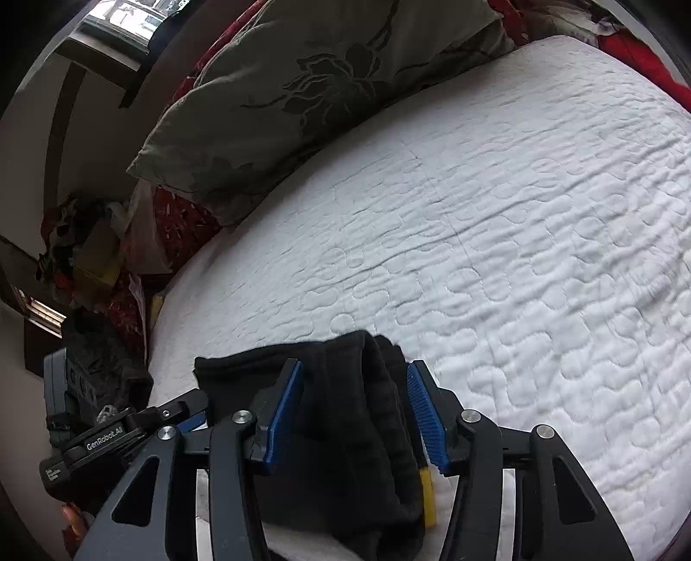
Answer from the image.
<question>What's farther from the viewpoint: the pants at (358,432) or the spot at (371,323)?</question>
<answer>The spot at (371,323) is further.</answer>
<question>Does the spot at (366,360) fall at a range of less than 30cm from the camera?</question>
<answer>Yes</answer>
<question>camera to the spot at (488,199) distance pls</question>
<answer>The spot at (488,199) sits about 16.3cm away.</answer>
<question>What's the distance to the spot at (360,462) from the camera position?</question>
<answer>Looks like 11.2cm.</answer>
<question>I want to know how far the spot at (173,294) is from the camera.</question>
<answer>That's 60.9cm.</answer>
